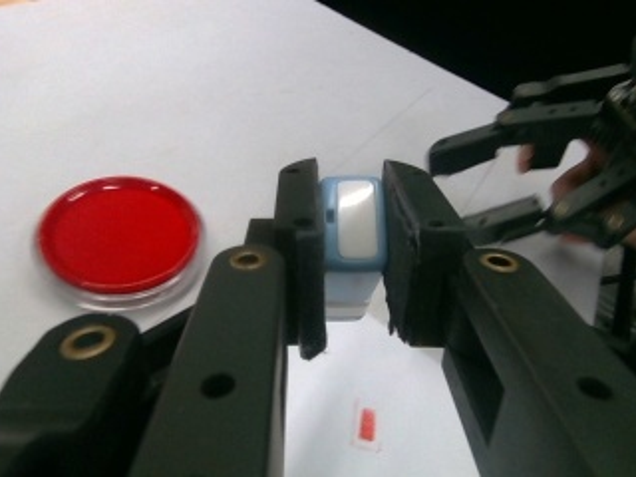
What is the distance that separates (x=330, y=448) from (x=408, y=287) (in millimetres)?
127

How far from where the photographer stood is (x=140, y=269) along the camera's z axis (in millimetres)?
205

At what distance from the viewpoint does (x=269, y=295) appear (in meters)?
0.07

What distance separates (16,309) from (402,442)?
18.2 centimetres

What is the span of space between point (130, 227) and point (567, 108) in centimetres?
23.6

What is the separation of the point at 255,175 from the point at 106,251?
0.362ft

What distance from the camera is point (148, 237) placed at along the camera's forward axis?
0.715 feet

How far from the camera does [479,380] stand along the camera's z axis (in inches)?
3.06

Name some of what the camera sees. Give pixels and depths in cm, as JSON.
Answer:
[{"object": "small stamp", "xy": [352, 225], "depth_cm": 10.5}]

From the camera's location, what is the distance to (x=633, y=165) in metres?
0.20

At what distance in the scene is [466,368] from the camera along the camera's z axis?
0.08 meters

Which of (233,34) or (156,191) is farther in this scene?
(233,34)

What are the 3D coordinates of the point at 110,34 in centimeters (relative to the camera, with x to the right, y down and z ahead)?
(-16.8, -16.5, 34.8)

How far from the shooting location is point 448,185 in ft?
1.09

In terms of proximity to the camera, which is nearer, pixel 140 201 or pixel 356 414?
pixel 356 414

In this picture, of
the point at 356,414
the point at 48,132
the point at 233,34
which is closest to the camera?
the point at 356,414

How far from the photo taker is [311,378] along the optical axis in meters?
0.20

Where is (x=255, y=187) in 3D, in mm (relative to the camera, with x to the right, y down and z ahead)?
(-40, -33, 279)
